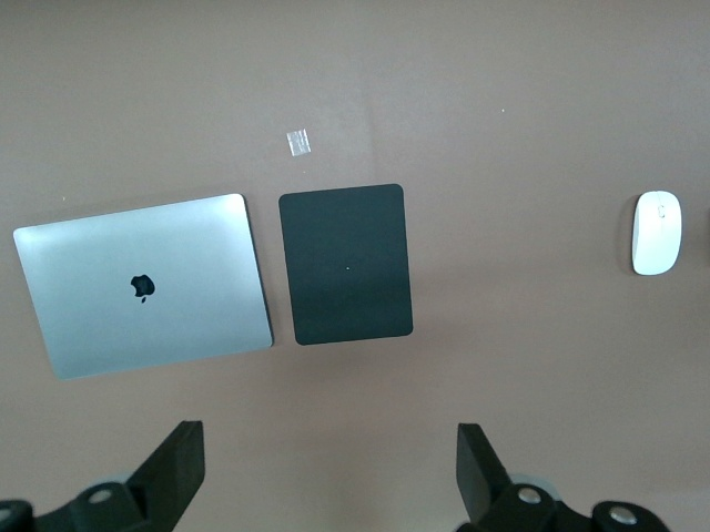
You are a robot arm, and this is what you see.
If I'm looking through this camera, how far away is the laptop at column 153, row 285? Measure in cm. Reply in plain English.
The laptop at column 153, row 285 sits 56.6 cm from the camera.
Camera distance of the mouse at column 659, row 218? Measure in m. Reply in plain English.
The depth of the mouse at column 659, row 218 is 0.561 m.
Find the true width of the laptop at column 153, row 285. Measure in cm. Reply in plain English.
Measured across, the laptop at column 153, row 285 comes to 20.9 cm.
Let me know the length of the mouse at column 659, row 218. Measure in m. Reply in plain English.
The estimate for the length of the mouse at column 659, row 218 is 0.112 m.
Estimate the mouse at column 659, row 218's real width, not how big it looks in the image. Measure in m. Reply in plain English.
The width of the mouse at column 659, row 218 is 0.061 m.
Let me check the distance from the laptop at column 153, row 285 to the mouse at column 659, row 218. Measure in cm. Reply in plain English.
The distance of the laptop at column 153, row 285 from the mouse at column 659, row 218 is about 67.3 cm.
